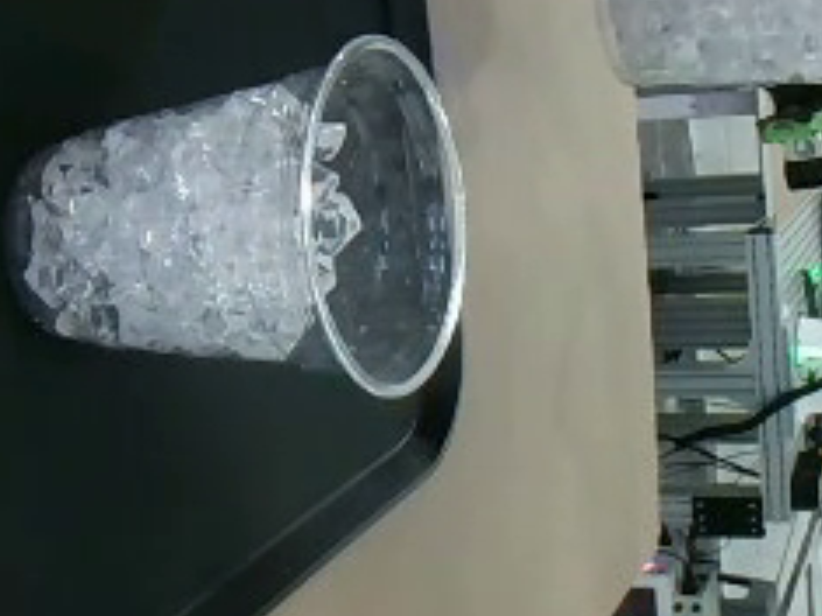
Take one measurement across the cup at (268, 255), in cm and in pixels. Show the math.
Actual size ≈ 12.3 cm
Edge pixels: (49, 332), (459, 189)
Size in the image = √((459 - 49)² + (332 - 189)²) = 434 px
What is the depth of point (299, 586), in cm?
46.1
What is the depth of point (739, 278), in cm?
246.1
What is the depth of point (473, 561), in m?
0.651
